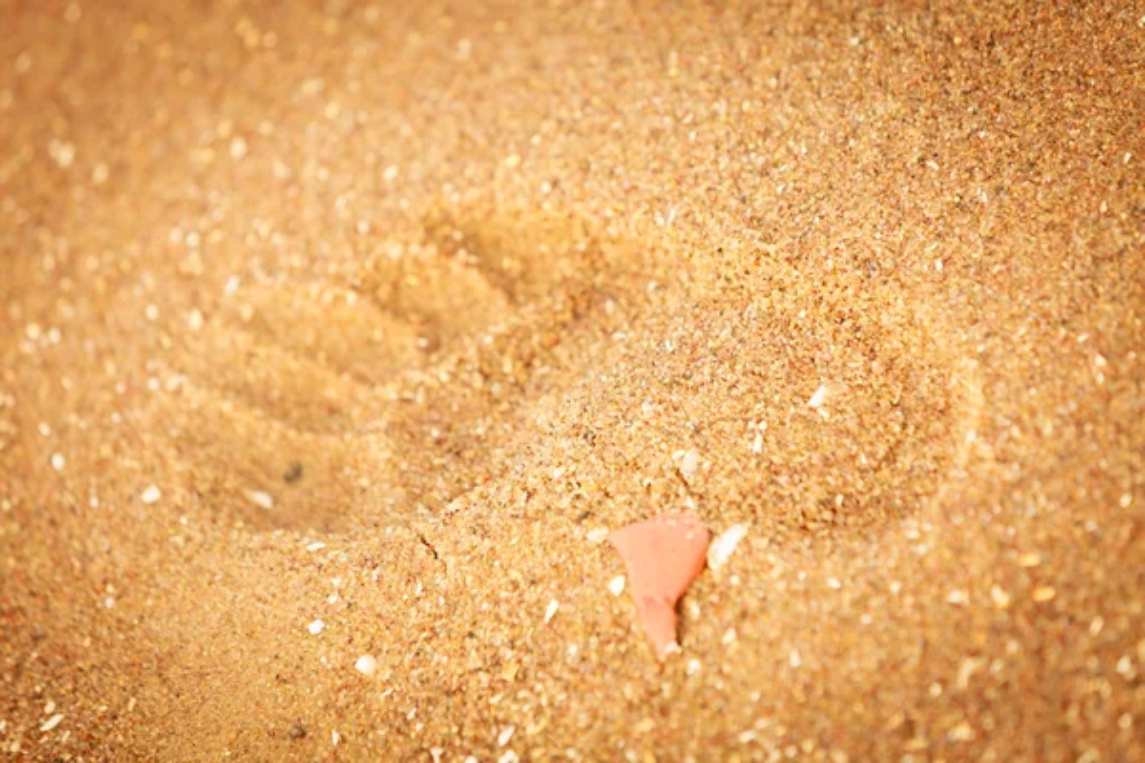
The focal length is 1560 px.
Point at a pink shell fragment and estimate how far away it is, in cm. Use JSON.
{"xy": [661, 569], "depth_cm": 29.1}
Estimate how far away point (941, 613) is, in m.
0.275
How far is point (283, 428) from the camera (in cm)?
34.8
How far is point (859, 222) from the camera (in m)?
0.314
